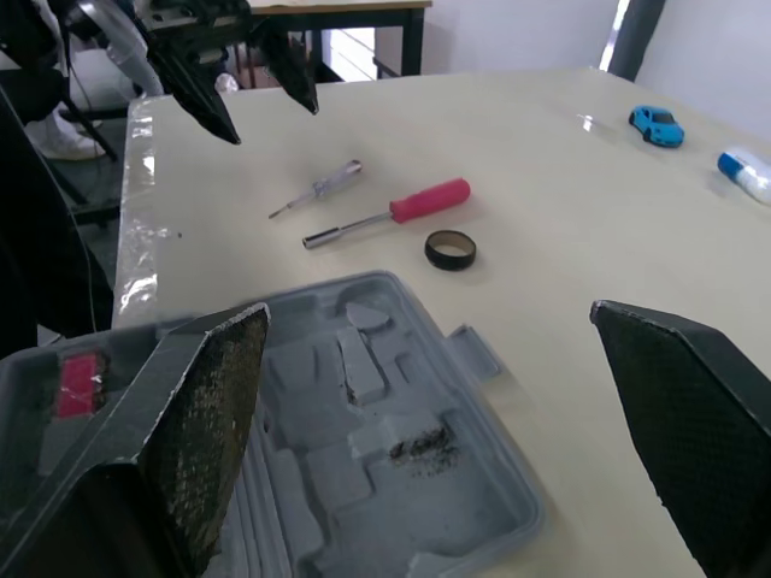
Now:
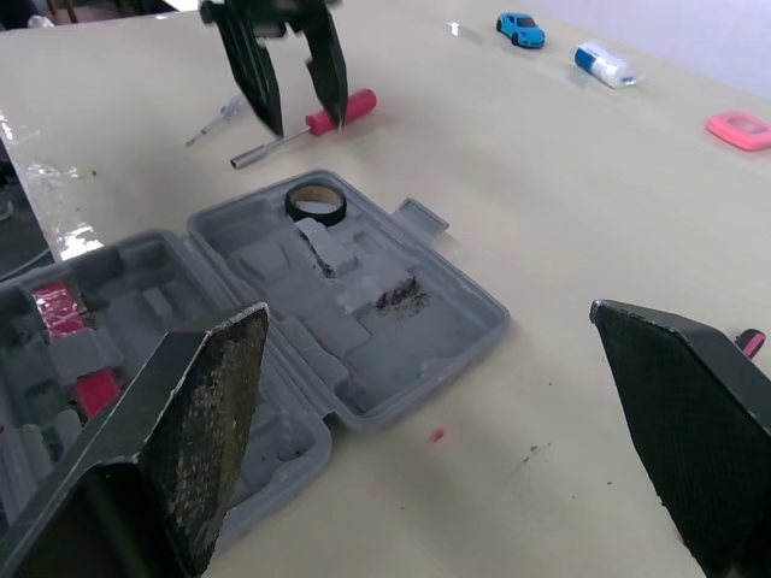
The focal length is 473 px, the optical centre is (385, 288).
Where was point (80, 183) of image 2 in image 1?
[164, 243]
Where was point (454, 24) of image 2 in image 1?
[587, 118]
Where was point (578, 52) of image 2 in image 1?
[723, 157]
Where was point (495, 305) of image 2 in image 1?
[533, 490]
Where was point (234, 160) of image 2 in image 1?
[306, 240]
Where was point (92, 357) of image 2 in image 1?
hidden
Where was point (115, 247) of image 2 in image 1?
[154, 325]
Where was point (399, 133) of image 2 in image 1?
[487, 233]
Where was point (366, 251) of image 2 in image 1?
[405, 377]
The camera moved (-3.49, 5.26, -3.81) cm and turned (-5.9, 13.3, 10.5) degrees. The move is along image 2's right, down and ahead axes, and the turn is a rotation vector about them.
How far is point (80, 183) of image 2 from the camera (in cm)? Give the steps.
Same point in image 1: (164, 243)
Lens distortion: small
Without the rotation = (164, 243) rotated by (5.9, -13.3, -10.5) degrees = (-3, 242)
Parallax in x = -3 − 80 = -83 px
Pixels from centre = -3 − 385 = -388 px
Depth = (focal length × move right − pixels from centre × move ahead) ÷ parallax = (473 × (-3.49) − (-388) × (-3.81)) ÷ (-83) = (-1650.77 − 1478.28) ÷ (-83) = -3129.05 ÷ (-83) = 37.7 cm
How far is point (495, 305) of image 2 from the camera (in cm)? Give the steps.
Same point in image 1: (533, 490)
Lens distortion: small
Without the rotation = (533, 490) rotated by (5.9, -13.3, -10.5) degrees = (443, 408)
Parallax in y = 408 − 305 = 103 px
Pixels from centre = 408 − 288 = 120 px
Depth = (focal length × move down − pixels from centre × move ahead) ÷ parallax = (473 × 5.26 − 120 × (-3.81)) ÷ 103 = (2487.98 − (-457.2)) ÷ 103 = 2945.18 ÷ 103 = 28.6 cm
